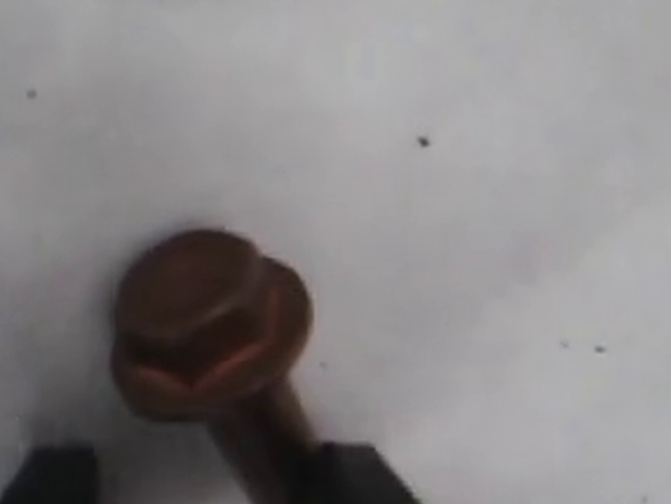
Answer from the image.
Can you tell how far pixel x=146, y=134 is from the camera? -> 4.3 inches
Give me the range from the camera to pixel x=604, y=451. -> 6.4 inches
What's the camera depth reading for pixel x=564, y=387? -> 6.0 inches
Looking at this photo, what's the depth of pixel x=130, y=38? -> 4.1 inches
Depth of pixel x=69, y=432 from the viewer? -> 4.6 inches
